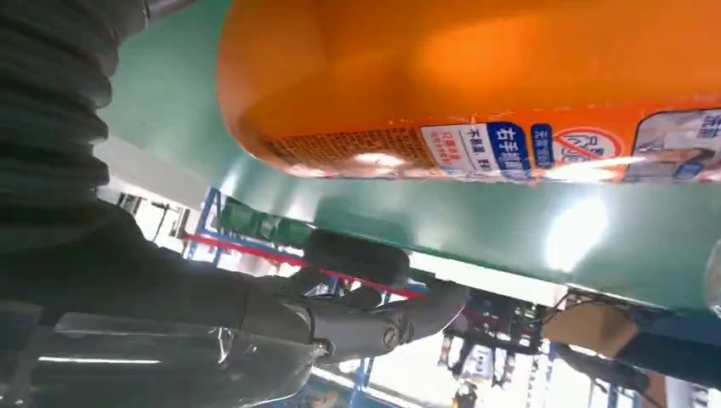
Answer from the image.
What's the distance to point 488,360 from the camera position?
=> Roughly 317.5 centimetres.
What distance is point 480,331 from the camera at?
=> Roughly 162.6 centimetres.
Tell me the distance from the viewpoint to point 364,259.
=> Roughly 93.7 centimetres.
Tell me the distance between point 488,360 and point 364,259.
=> Roughly 277.0 centimetres.
